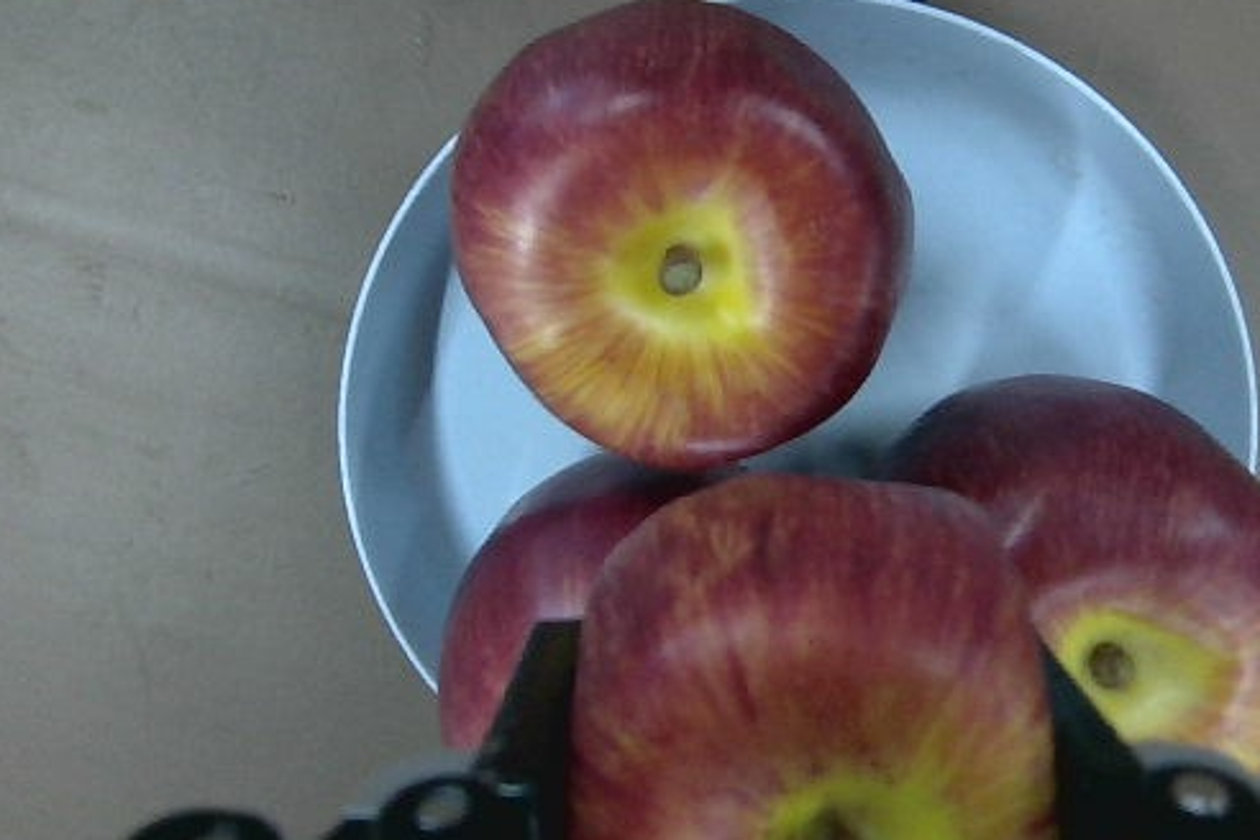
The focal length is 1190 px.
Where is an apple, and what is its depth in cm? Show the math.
Pixel: (682, 213)
Edge pixels: (573, 23), (792, 437)
Size in pixels = √((792 − 573)² + (437 − 23)²) = 468 px
Real size ≈ 7.5 cm
Distance = focal length × real size / size in pixels = 1190 × 7.5 / 468 = 19.1 cm
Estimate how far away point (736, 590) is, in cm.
12.7
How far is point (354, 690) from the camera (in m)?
0.276
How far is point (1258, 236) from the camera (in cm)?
24.7
